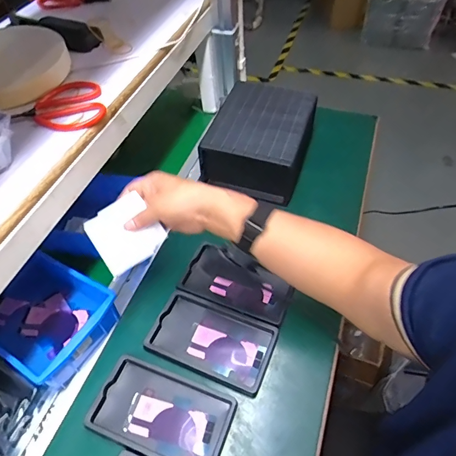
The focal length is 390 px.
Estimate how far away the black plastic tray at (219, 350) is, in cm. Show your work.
Edge pixels: (159, 315), (268, 365)
Real span ≈ 16.1 cm
Span in pixels = √((268 − 159)² + (365 − 315)²) = 120 px
Distance from the camera = focal length × real span / span in pixels = 390 × 16.1 / 120 = 52.3 cm
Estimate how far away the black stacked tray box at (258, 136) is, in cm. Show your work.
Edge pixels: (273, 86), (240, 192)
Real span ≈ 20.4 cm
Span in pixels = √((273 − 240)² + (192 − 86)²) = 111 px
Distance from the camera = focal length × real span / span in pixels = 390 × 20.4 / 111 = 71.7 cm
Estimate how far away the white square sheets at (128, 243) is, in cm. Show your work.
Edge pixels: (105, 265), (162, 225)
Real span ≈ 8.5 cm
Span in pixels = √((162 − 105)² + (265 − 225)²) = 70 px
Distance from the camera = focal length × real span / span in pixels = 390 × 8.5 / 70 = 47.4 cm
